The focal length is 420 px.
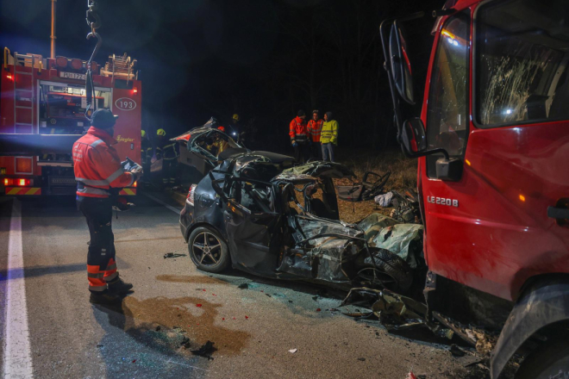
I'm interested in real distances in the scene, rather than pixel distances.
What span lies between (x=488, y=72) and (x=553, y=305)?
1.29 metres

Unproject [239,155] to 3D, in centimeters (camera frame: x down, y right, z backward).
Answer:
(-45, -60, -557)

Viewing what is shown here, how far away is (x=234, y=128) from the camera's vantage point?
45.8 ft

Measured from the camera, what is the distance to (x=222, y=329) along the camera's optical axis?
3832 millimetres

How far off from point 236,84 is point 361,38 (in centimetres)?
1003

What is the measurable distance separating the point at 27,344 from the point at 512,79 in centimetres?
402

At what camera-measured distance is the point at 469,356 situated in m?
3.34

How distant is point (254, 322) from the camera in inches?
157

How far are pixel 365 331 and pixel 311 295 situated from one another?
1.00m

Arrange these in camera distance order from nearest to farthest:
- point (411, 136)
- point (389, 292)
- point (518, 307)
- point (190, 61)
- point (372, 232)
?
point (518, 307) → point (411, 136) → point (389, 292) → point (372, 232) → point (190, 61)

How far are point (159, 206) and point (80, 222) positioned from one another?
2.44 m

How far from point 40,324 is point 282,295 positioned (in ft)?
7.76

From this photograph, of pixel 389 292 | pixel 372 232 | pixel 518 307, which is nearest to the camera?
pixel 518 307

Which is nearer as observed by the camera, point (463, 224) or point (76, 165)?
point (463, 224)

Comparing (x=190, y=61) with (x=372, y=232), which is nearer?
(x=372, y=232)

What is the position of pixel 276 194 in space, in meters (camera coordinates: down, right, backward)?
(0.05, -0.09, -4.84)

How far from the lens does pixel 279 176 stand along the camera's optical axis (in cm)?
491

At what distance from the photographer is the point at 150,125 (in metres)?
32.0

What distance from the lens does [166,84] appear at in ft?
117

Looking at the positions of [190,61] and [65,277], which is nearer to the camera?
[65,277]

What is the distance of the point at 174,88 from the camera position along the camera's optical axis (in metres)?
35.8

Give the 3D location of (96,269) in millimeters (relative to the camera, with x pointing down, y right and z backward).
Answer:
(826, -1951, -4363)

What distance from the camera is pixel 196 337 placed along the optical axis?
3674 millimetres
